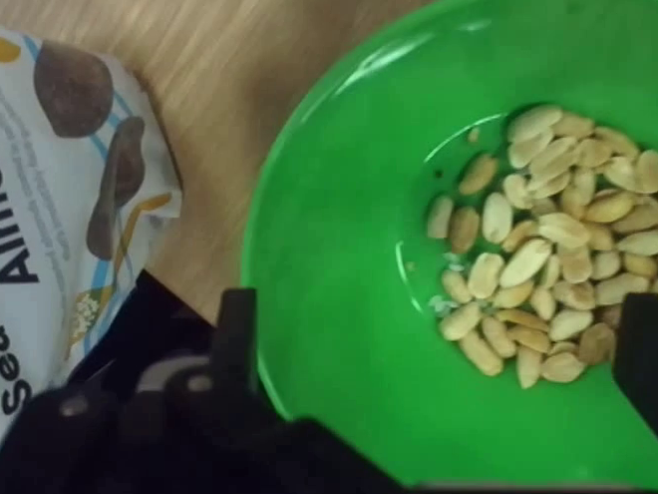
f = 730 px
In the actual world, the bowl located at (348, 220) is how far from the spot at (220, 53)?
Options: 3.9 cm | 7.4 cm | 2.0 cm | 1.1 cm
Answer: 7.4 cm
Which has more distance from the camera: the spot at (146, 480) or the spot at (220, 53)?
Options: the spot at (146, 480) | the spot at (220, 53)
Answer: the spot at (220, 53)
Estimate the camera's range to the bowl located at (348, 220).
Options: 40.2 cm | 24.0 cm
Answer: 24.0 cm
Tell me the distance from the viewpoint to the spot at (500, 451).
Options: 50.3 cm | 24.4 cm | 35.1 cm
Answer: 24.4 cm
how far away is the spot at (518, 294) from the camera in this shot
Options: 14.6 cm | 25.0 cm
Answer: 25.0 cm
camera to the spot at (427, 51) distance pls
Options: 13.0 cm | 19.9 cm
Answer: 19.9 cm
